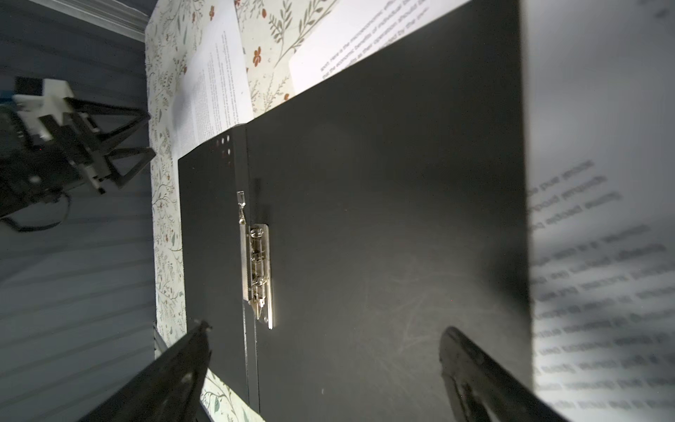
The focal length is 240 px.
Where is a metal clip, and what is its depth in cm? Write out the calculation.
Position in the image: (254, 235)
Edges: (241, 260), (269, 259)
Span in the image = sqrt((269 - 241)**2 + (260 - 259)**2) = 28 px
Real span ~ 2.6 cm
Depth = focal length * real span / span in the image = 240 * 2.6 / 28 = 22.3 cm
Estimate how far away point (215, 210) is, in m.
0.320
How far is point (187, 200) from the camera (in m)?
0.402
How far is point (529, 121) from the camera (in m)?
0.100
